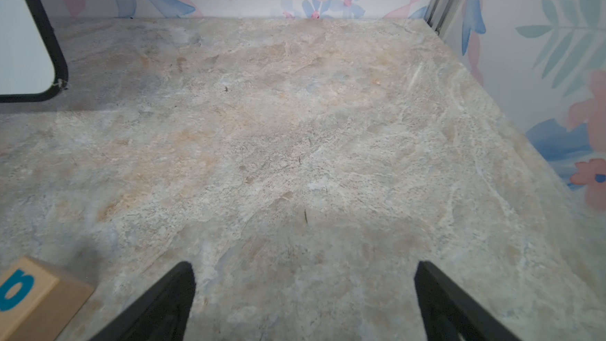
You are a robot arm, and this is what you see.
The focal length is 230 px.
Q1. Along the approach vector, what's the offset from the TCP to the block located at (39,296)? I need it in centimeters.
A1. Roughly 0.6 centimeters ahead of the tips.

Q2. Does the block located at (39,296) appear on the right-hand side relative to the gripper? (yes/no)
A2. no

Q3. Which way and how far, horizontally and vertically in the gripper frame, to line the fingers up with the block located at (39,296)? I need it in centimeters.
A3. The gripper should go 13.2 centimeters to the left and 2.6 centimeters down.

